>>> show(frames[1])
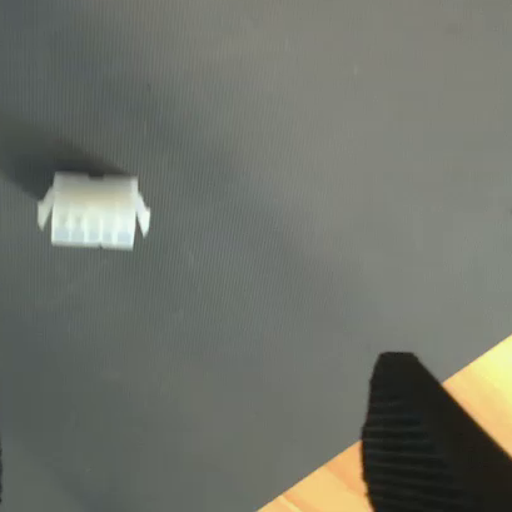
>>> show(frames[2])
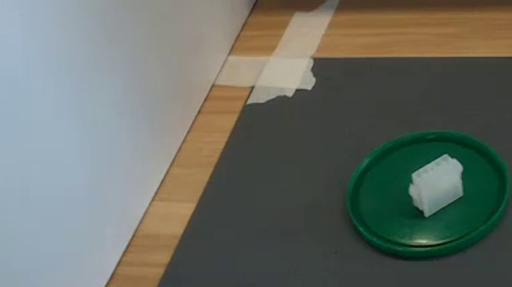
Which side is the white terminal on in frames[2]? Right.
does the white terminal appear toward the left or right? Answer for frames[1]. Left.
